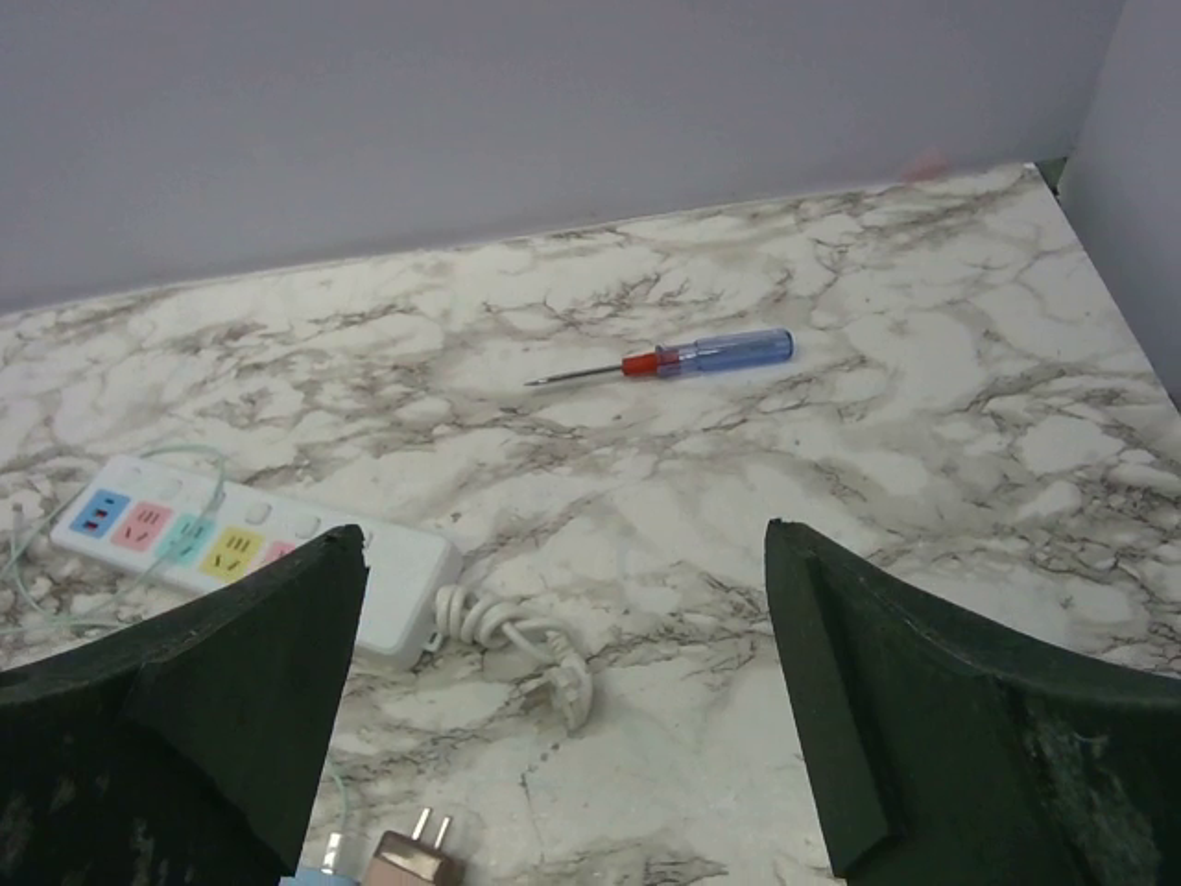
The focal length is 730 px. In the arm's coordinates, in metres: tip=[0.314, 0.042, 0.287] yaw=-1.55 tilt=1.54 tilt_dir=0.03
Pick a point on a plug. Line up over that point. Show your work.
Plug: at (403, 859)
Going straight down, the gripper lands at: (689, 818)
Gap right in the picture ≈ -0.137 m
Gap up in the picture ≈ -0.018 m
Picture right, in the arm's axes = (cos(yaw), sin(yaw)) = (cos(-1.55), sin(-1.55)) = (0.021, -1.000)
Picture up, in the arm's axes = (-sin(yaw), cos(yaw)) = (1.000, 0.021)
Move = gap right * picture right + gap up * picture up = -0.137 * (0.021, -1.000) + (-0.018) * (1.000, 0.021) = (-0.021, 0.137) m
Goal = tip + move = (0.314, 0.042) + (-0.021, 0.137) = (0.293, 0.179) m
Distance to move = sqrt((-0.021)^2 + 0.137^2) = 0.139 m
Lined up before the move (within 0.02 m)? 0.139 >= 0.02, so no
